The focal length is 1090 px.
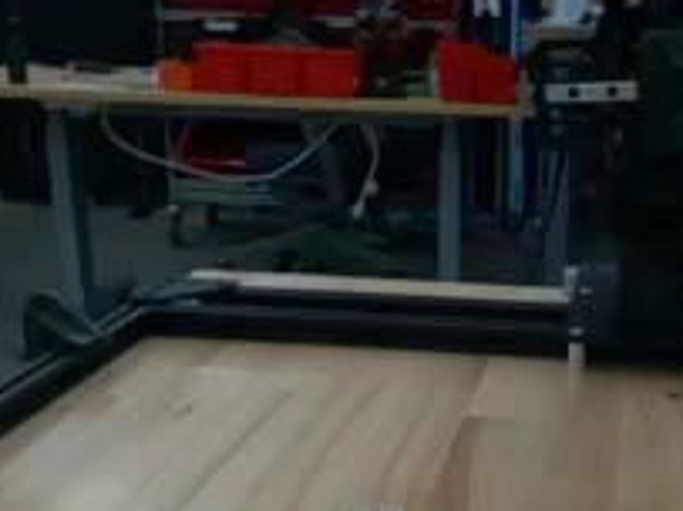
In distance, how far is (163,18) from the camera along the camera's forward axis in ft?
14.05

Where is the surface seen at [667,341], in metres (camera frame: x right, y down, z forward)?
(0.235, 0.060, 0.762)

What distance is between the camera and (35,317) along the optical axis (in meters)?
0.82

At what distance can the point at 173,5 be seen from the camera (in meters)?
4.31

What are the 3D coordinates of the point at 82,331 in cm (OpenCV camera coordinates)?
(-17.3, 5.5, 80.4)

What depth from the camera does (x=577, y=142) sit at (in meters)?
0.60

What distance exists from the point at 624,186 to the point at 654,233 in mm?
64

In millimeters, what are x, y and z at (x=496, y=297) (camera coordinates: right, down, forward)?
(132, 35, 923)

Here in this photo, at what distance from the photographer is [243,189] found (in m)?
4.51

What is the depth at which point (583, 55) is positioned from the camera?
574mm

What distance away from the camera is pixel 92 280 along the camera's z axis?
400.7cm

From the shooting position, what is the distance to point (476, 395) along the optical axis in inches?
28.91

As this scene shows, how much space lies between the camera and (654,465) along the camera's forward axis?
23.88 inches

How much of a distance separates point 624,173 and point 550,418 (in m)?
0.16
